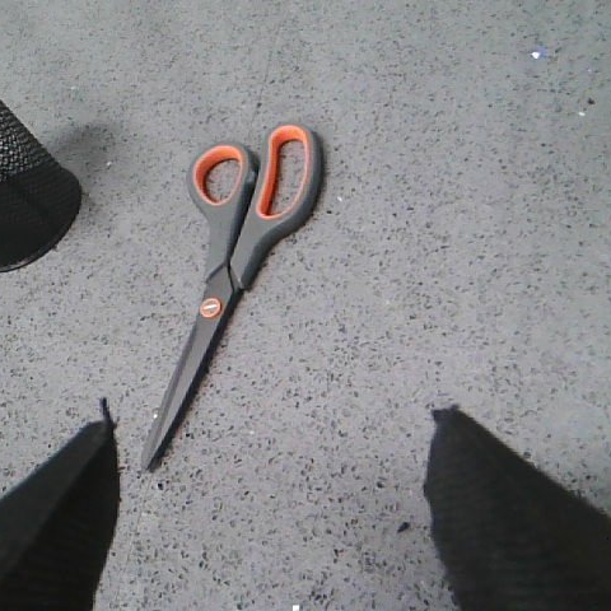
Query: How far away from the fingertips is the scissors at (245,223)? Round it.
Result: 0.22 metres
